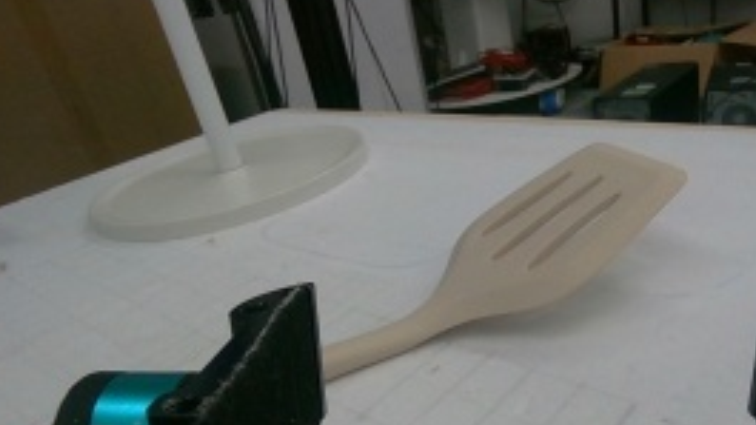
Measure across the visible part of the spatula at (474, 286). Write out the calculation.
Actual size: about 15.0 cm
Edges: (342, 375), (660, 163)
Size in pixels = sqrt((660 - 342)^2 + (375 - 163)^2) = 382 px
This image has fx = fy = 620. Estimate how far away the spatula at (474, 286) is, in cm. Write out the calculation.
Distance = focal length * actual size / size in pixels = 620 * 15.0 / 382 = 24.3 cm
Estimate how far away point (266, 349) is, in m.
0.08
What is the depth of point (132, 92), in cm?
167.8
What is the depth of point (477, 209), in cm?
35.3
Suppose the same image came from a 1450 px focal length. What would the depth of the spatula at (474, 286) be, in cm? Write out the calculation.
Distance = focal length * actual size / size in pixels = 1450 * 15.0 / 382 = 56.9 cm
